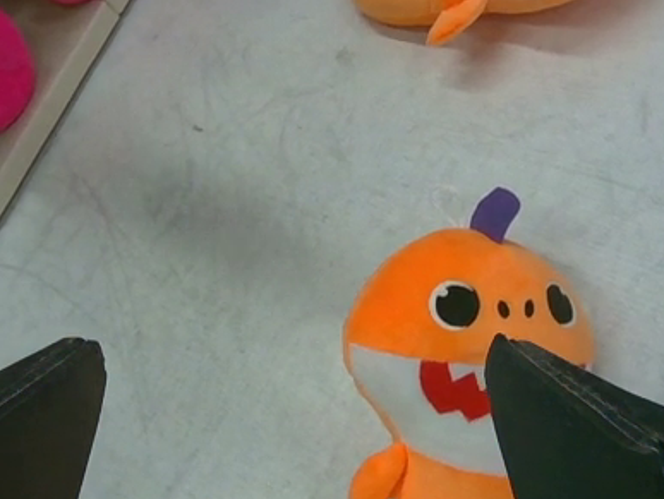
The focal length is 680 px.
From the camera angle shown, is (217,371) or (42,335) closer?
(217,371)

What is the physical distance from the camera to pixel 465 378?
0.314 m

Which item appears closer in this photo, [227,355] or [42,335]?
[227,355]

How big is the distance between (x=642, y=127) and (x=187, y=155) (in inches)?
12.79

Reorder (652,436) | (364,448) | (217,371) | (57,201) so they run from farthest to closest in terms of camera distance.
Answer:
(57,201), (217,371), (364,448), (652,436)

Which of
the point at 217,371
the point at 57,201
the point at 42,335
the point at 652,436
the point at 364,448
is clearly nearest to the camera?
the point at 652,436

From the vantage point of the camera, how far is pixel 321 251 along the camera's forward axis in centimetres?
46.1

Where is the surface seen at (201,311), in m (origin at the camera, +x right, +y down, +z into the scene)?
(-0.093, 0.044, 0.475)

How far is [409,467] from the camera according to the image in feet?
1.091

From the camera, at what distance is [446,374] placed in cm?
31.5

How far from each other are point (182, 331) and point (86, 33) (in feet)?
0.996

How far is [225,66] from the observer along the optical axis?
55.9cm

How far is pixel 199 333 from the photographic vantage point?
46.9 cm

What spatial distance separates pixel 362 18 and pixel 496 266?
0.278 meters

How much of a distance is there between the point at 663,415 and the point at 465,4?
389 mm

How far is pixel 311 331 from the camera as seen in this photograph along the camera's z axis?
17.36 inches

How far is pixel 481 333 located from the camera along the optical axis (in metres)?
0.316

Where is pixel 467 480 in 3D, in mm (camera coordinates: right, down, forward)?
(63, 108, 318)

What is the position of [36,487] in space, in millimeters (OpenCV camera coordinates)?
(-50, 41, 111)

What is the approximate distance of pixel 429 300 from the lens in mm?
323

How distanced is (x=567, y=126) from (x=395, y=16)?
14.6 cm

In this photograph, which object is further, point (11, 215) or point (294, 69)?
point (11, 215)
